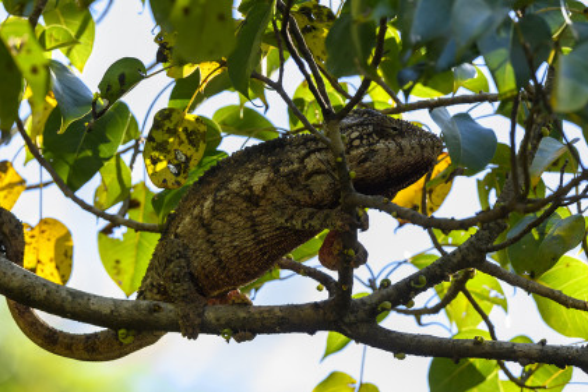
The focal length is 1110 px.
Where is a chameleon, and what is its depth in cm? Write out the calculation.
Position in the image: (240, 222)
Edge pixels: (23, 327), (433, 134)
Size in pixels = √((433 - 23)² + (327 - 134)²) = 453 px
Physical size ≈ 29.9 cm
Depth = focal length · physical size / size in pixels = 1110 · 29.9 / 453 = 73.3 cm
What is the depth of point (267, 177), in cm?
73.1
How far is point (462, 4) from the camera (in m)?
0.465
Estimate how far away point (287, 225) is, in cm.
71.0
